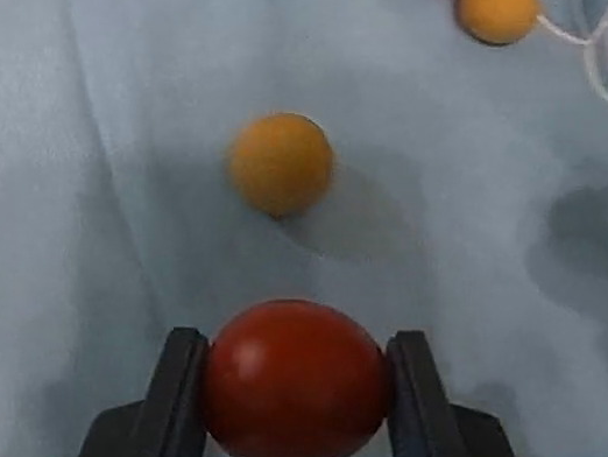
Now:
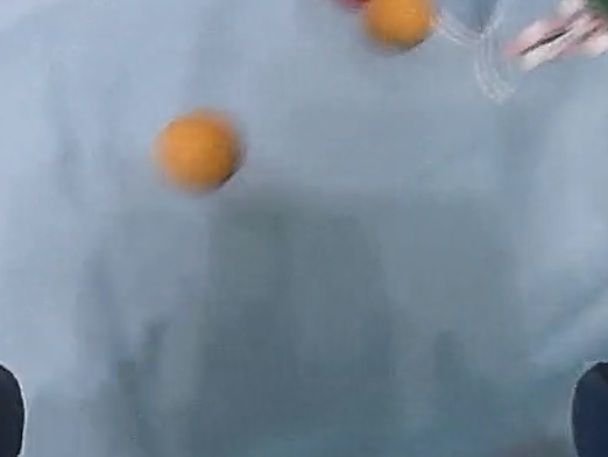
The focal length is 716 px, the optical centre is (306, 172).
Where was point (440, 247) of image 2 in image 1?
[575, 289]
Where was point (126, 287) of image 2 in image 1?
hidden
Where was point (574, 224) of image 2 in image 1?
out of view
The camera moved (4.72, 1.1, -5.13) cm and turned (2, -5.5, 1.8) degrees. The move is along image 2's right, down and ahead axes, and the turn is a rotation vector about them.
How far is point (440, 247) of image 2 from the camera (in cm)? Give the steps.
Match in image 1: (575, 289)
Lens distortion: too large to triangulate
Estimated depth ~ 22.1 cm
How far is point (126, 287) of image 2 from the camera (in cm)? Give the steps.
Match in image 1: hidden, so can't triangulate
Estimated depth ~ 22.0 cm
